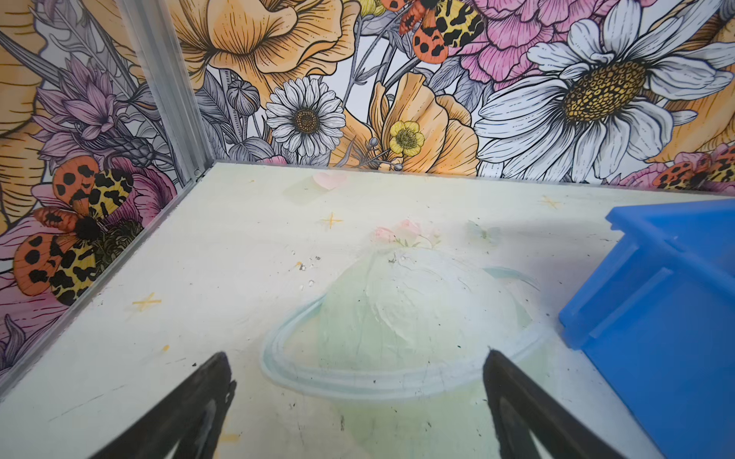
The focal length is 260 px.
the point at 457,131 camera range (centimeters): 43
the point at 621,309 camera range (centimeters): 17
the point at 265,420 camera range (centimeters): 17
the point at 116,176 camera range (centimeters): 32
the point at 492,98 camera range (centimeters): 39
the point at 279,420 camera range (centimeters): 17
